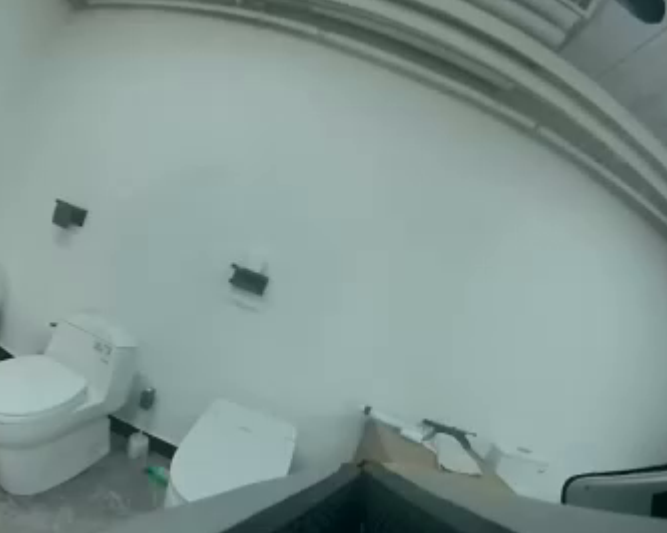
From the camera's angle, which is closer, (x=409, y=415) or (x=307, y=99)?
(x=409, y=415)

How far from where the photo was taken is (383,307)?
57.71 inches

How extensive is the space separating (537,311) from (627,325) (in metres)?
0.850

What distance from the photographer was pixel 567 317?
149.8 cm

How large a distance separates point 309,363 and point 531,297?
1.279 m

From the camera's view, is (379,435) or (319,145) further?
(319,145)

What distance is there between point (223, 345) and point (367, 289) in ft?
2.513

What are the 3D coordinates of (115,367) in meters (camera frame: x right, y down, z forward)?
(-0.930, 0.394, 1.085)

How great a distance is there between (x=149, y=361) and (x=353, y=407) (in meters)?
1.087

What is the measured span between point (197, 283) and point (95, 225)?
2.356 feet

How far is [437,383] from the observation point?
4.685 feet

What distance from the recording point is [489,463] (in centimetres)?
122.4

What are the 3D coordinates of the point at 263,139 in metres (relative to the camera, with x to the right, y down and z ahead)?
(-0.364, -0.668, 1.546)

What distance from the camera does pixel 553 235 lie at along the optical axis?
61.21 inches

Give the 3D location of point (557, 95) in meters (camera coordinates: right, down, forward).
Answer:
(1.156, -0.960, 1.304)

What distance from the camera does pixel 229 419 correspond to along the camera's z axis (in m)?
1.121

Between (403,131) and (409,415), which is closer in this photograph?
(409,415)

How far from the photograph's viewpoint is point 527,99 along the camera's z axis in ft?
5.147

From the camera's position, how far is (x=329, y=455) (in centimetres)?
136.4

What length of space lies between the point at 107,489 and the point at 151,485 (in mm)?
207

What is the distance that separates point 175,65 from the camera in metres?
1.596
